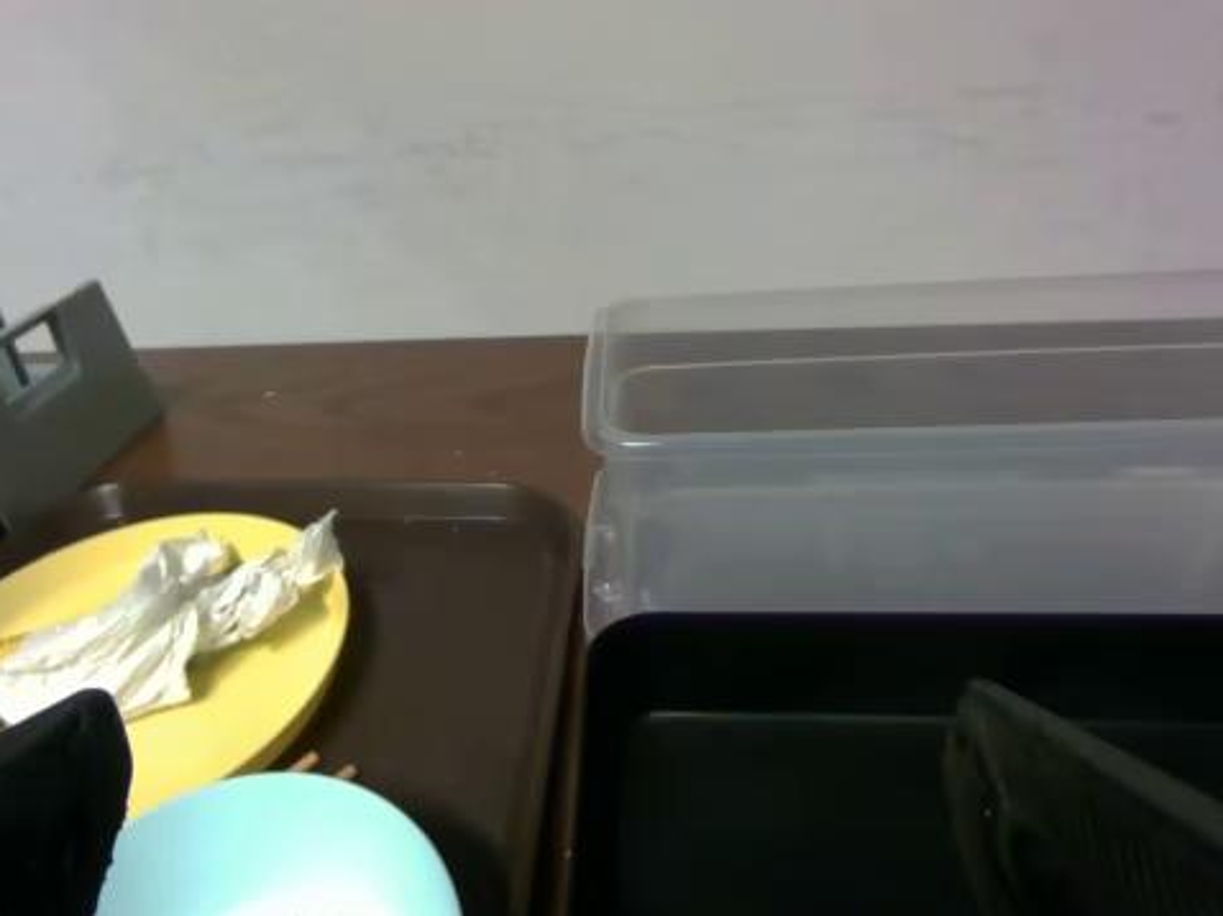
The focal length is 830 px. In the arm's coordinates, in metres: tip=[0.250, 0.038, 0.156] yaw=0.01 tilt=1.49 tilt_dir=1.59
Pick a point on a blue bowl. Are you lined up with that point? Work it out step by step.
Blue bowl: at (280, 845)
Spot straight below the gripper: below the picture
Error right in the picture ~ -0.088 m
Error up in the picture ~ 0.092 m
Picture right, in the arm's axes = (cos(yaw), sin(yaw)) = (cos(0.01), sin(0.01)) = (1.000, 0.010)
Picture up, in the arm's axes = (-sin(yaw), cos(yaw)) = (-0.010, 1.000)
Move = error right * picture right + error up * picture up = -0.088 * (1.000, 0.010) + 0.092 * (-0.010, 1.000) = (-0.089, 0.091) m
Goal = tip + move = (0.250, 0.038) + (-0.089, 0.091) = (0.161, 0.129) m
Length of the move = sqrt((-0.089)**2 + 0.091**2) = 0.127 m
Lined up (within 0.02 m)? 0.127 >= 0.02, so no
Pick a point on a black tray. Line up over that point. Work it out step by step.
Black tray: at (763, 807)
Spot straight below the gripper: below the picture
Error right in the picture ~ 0.060 m
Error up in the picture ~ 0.115 m
Picture right, in the arm's axes = (cos(yaw), sin(yaw)) = (cos(0.01), sin(0.01)) = (1.000, 0.010)
Picture up, in the arm's axes = (-sin(yaw), cos(yaw)) = (-0.010, 1.000)
Move = error right * picture right + error up * picture up = 0.060 * (1.000, 0.010) + 0.115 * (-0.010, 1.000) = (0.059, 0.116) m
Goal = tip + move = (0.250, 0.038) + (0.059, 0.116) = (0.309, 0.154) m
Length of the move = sqrt(0.059**2 + 0.116**2) = 0.130 m
Lined up before moving (within 0.02 m)? 0.130 >= 0.02, so no
